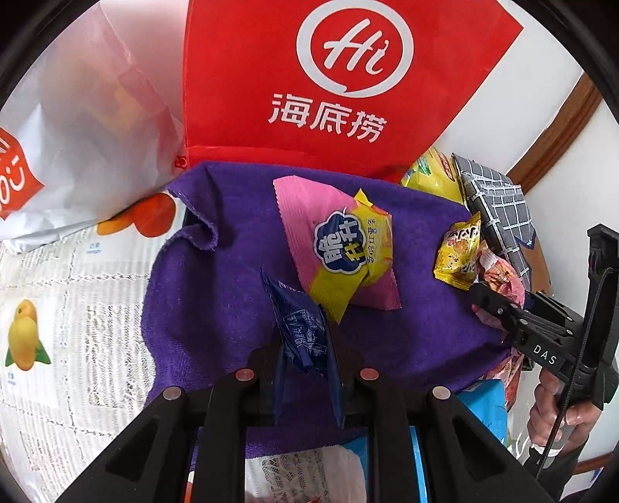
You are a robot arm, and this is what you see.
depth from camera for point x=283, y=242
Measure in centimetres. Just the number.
19.5
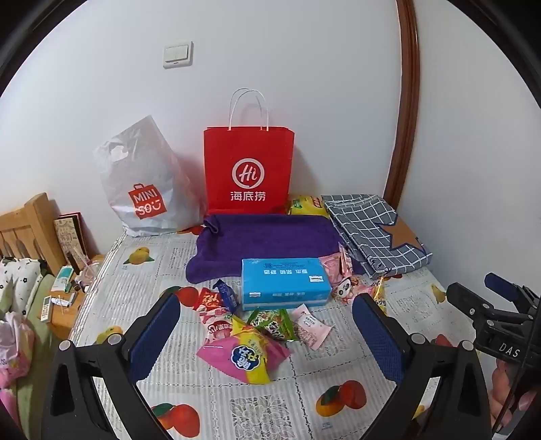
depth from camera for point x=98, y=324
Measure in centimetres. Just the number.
27.5
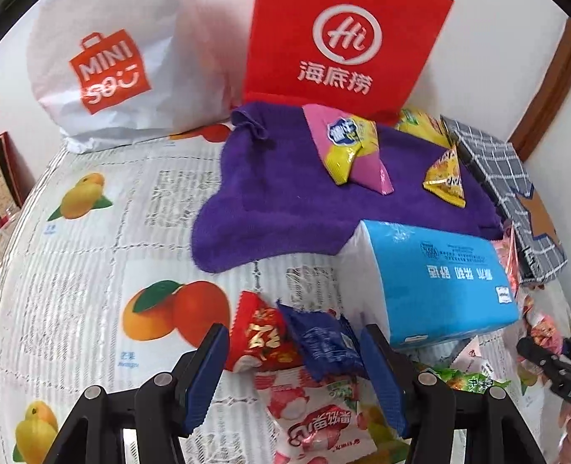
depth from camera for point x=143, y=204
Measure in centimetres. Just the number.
21.9
